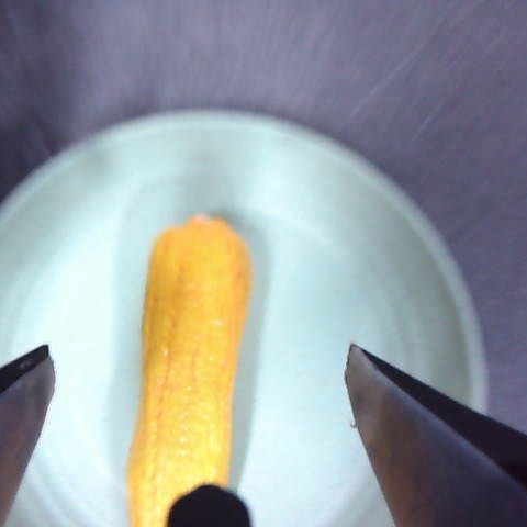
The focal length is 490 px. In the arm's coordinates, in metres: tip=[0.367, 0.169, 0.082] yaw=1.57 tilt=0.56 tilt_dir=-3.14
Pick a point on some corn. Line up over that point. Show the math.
Corn: at (193, 361)
Where the gripper would land: (199, 358)
Offset right in the image ≈ -0.002 m
Offset up in the image ≈ -0.002 m
Image right, in the arm's axes = (cos(yaw), sin(yaw)) = (cos(1.57), sin(1.57)) = (0.001, 1.000)
Image up, in the arm's axes = (-sin(yaw), cos(yaw)) = (-1.000, 0.001)
Move = offset right × image right + offset up × image up = -0.002 × (0.001, 1.000) + (-0.002) × (-1.000, 0.001) = (0.002, -0.002) m
Target = tip + move = (0.367, 0.169) + (0.002, -0.002) = (0.369, 0.167) m
Distance to move = √(0.002² + (-0.002)²) = 0.003 m
Already lined up (within 0.02 m)? 0.003 < 0.02, so yes
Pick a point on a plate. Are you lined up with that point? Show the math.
Plate: at (357, 220)
Where the gripper would land: (199, 358)
Offset right in the image ≈ 0.063 m
Offset up in the image ≈ 0.055 m
Image right, in the arm's axes = (cos(yaw), sin(yaw)) = (cos(1.57), sin(1.57)) = (0.001, 1.000)
Image up, in the arm's axes = (-sin(yaw), cos(yaw)) = (-1.000, 0.001)
Move = offset right × image right + offset up × image up = 0.063 × (0.001, 1.000) + 0.055 × (-1.000, 0.001) = (-0.055, 0.063) m
Target = tip + move = (0.367, 0.169) + (-0.055, 0.063) = (0.312, 0.232) m
Distance to move = √((-0.055)² + 0.063²) = 0.084 m
Lined up (within 0.02 m)? 0.084 ≥ 0.02, so no
